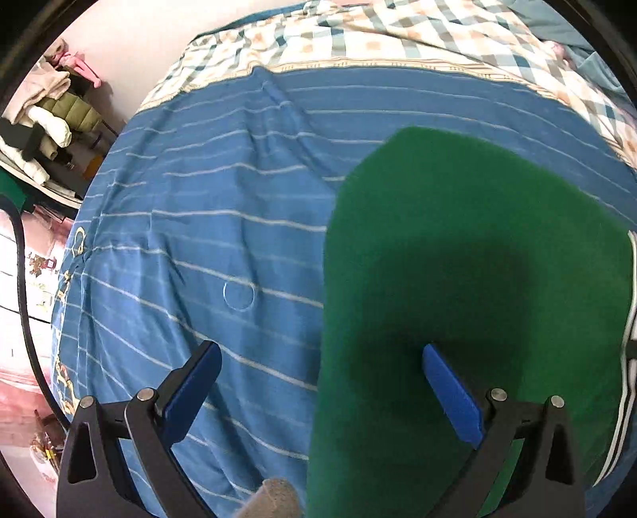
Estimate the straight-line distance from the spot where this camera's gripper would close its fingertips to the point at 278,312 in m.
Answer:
0.07

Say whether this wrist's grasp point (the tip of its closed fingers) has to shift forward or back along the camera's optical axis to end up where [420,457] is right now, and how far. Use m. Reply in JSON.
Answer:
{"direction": "back", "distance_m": 0.031}

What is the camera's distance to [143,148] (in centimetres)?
33.7

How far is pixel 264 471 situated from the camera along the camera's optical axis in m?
0.15

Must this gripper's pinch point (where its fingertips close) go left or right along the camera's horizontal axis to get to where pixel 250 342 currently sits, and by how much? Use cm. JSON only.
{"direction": "left", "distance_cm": 5.6}

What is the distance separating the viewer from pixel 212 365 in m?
0.10

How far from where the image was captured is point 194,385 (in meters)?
0.08

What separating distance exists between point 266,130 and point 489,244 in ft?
0.92

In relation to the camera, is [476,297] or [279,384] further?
[279,384]

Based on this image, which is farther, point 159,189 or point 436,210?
point 159,189

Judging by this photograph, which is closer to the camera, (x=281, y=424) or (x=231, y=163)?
(x=281, y=424)

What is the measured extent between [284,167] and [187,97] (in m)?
0.39

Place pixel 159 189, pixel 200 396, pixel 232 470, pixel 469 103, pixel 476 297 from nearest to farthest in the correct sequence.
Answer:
pixel 200 396
pixel 476 297
pixel 232 470
pixel 469 103
pixel 159 189

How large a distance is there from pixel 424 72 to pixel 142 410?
458 mm

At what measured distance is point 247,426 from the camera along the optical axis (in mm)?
166

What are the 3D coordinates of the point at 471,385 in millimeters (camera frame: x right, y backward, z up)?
(58, -72, -44)

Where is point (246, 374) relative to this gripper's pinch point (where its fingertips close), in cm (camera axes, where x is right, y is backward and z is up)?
(-5.9, -4.9, -5.0)

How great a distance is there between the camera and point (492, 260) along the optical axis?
0.347 ft

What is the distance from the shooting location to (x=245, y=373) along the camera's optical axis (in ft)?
0.59

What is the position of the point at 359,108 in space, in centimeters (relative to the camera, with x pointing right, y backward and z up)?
(4.9, -25.7, 20.3)

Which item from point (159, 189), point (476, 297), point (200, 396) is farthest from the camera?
point (159, 189)

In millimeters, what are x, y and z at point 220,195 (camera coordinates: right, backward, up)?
(-110, -246, 82)

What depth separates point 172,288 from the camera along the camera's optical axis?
0.22 meters

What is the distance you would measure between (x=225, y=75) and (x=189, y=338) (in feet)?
1.63

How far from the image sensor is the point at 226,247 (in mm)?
221

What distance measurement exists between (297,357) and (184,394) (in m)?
0.11
